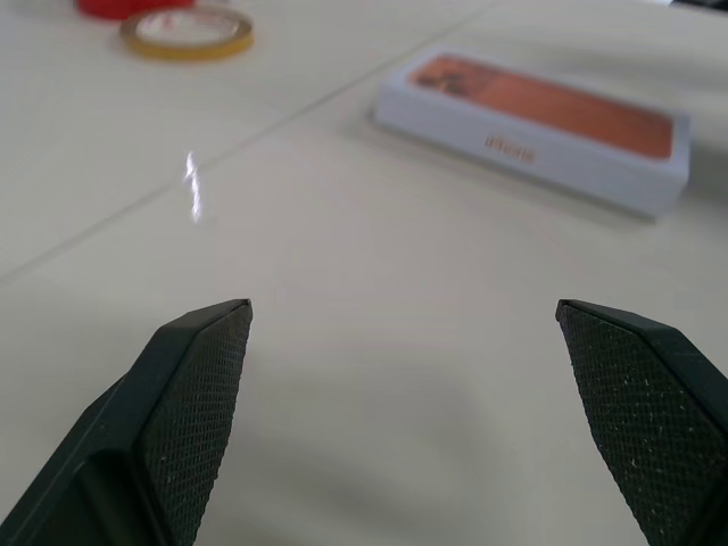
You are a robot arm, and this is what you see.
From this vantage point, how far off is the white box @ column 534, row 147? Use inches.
10.0 inches
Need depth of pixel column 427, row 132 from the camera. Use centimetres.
28.2 centimetres
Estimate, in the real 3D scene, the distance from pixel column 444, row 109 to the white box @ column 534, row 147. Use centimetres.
5.7 centimetres
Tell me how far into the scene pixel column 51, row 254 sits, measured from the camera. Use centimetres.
19.4 centimetres
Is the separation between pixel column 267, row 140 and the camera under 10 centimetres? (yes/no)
no
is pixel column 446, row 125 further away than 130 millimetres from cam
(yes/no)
yes
